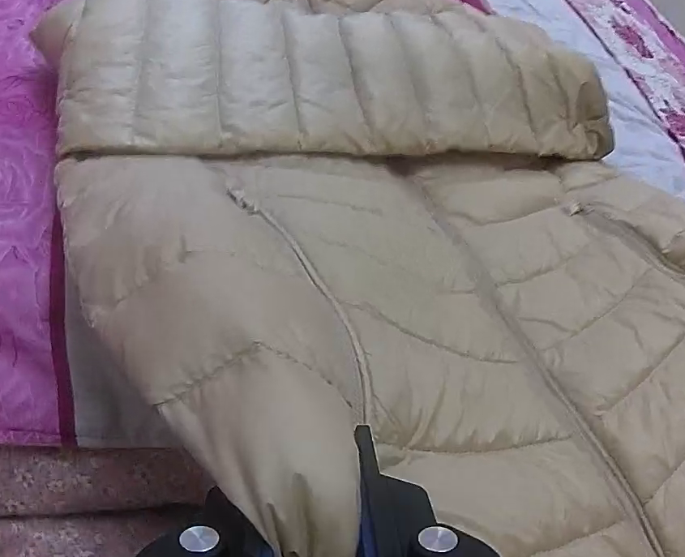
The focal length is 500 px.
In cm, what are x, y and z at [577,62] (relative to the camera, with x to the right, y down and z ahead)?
(19.5, -18.2, 35.6)

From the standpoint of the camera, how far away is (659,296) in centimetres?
26.0

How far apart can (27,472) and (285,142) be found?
21.8 cm

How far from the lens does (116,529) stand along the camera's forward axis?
21.4 cm

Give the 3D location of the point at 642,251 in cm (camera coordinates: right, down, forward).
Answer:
(19.9, -2.2, 29.0)

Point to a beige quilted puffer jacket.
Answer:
(402, 245)

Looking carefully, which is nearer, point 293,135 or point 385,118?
point 293,135

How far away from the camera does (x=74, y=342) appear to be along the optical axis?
0.232 meters

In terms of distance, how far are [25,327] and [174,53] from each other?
0.166 metres

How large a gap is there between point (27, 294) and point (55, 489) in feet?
0.341

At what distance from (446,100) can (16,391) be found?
0.985ft

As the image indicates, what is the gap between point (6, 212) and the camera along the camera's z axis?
0.251m

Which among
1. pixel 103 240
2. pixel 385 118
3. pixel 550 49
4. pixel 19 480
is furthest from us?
pixel 550 49

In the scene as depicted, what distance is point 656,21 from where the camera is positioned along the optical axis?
0.804 metres

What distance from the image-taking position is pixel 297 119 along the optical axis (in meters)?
0.255

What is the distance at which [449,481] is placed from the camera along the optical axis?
14.7cm

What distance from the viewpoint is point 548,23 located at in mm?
574

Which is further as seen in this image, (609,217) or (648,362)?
(609,217)
